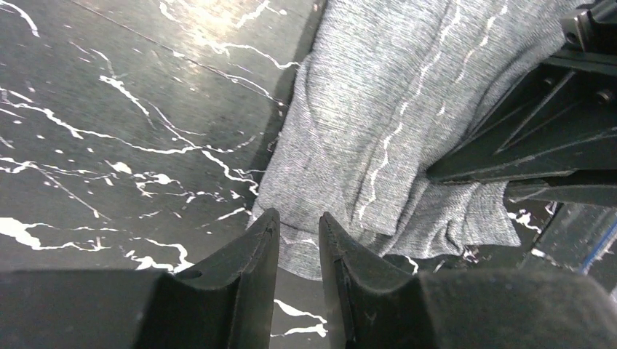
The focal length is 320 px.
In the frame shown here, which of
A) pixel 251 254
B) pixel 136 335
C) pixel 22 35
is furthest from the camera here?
pixel 22 35

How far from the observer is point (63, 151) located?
0.540 feet

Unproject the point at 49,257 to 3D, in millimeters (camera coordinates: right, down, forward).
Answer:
(-147, 46, 181)

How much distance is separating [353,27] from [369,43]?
0.036 feet

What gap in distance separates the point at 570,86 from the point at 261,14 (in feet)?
0.492

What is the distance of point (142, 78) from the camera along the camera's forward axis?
0.530 feet

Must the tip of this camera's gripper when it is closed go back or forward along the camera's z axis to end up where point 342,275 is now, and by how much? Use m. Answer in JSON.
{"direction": "back", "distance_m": 0.073}

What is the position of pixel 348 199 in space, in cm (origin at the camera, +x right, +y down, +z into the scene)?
(2.6, 1.3, 18.2)

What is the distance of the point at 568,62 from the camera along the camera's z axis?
0.141 metres

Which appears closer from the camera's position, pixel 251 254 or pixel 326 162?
pixel 251 254

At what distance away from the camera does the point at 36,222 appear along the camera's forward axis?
173 millimetres

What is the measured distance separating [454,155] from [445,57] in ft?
0.187

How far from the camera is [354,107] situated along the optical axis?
0.162 metres

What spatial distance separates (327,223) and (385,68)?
0.301ft

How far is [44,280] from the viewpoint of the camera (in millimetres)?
33

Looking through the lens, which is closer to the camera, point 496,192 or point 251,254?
point 251,254

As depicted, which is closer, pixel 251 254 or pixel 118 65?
pixel 251 254

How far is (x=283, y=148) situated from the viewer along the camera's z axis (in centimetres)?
16.6

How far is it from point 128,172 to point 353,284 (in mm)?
157

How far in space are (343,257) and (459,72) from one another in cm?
15.4

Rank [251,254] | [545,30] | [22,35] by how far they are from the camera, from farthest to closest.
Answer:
[545,30]
[22,35]
[251,254]

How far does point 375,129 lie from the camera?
17.7 centimetres

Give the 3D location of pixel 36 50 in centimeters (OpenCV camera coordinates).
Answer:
(-12.8, -6.1, 14.8)

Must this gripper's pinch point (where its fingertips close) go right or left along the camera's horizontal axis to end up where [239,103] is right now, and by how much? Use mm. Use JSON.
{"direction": "left", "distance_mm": 33}

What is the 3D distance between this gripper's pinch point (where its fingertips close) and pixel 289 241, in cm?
2.9

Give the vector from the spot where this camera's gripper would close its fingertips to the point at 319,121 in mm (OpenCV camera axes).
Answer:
(11, -46, 10)

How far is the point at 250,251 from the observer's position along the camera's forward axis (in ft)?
0.304
